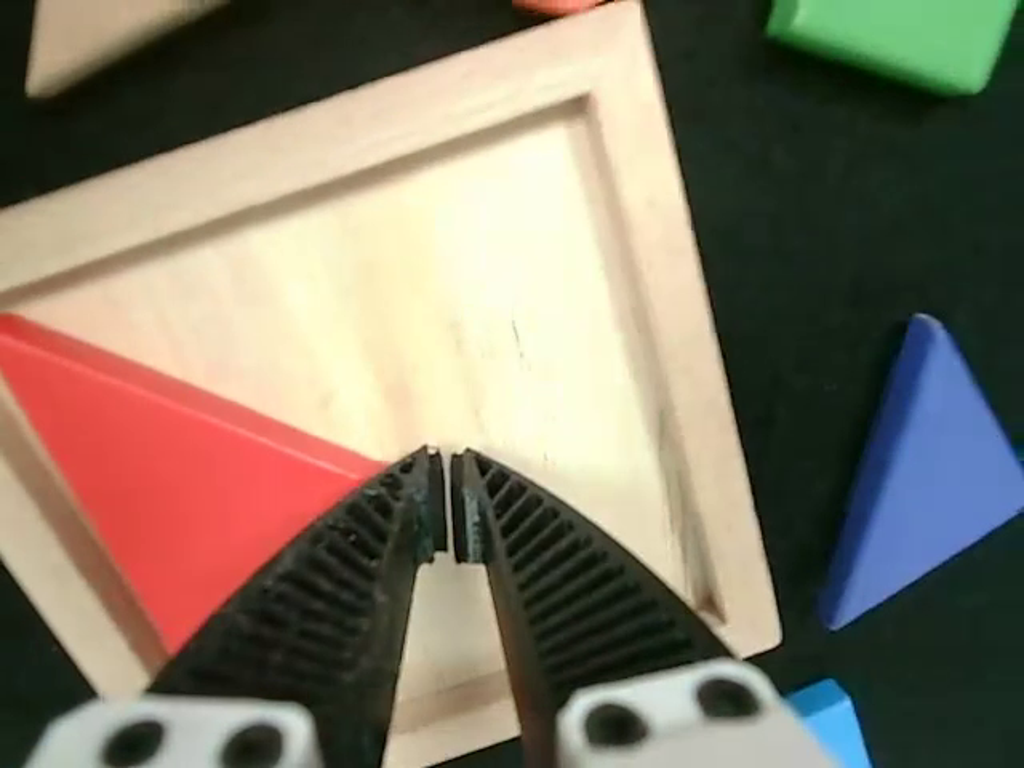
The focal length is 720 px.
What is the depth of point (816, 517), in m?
0.154
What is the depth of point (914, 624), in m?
0.169
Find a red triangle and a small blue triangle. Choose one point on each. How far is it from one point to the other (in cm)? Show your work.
Red triangle: at (194, 487), depth ≈ 12.3 cm
Small blue triangle: at (940, 476), depth ≈ 14.1 cm
Difference across the image ≈ 13.6 cm
Depth difference = 14.1 − 12.3 = 1.8 cm
Distance = √(difference across the image² + depth difference²) = √(13.6² + 1.8²) = 13.7 cm
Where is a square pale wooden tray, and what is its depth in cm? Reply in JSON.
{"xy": [442, 255], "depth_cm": 11.9}
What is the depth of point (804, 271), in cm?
13.4
